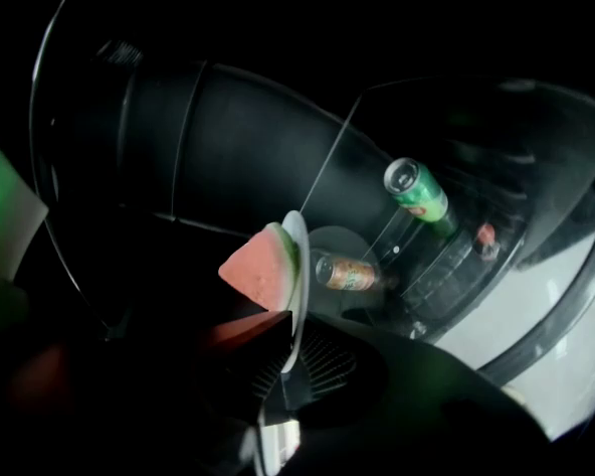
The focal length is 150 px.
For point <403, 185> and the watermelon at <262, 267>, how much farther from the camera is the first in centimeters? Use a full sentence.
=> From the camera, point <403, 185> is more distant than the watermelon at <262, 267> by 5.1 centimeters.
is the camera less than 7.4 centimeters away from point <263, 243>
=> No.
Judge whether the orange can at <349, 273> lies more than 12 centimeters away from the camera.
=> Yes.
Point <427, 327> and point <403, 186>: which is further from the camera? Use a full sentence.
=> Seen from the camera, of point <427, 327> and point <403, 186> the further one is point <427, 327>.
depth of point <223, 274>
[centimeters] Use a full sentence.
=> The depth of point <223, 274> is 12.9 centimeters.
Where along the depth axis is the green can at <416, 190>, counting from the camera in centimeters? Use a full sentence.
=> The green can at <416, 190> lies at roughly 16.6 centimeters from the camera.
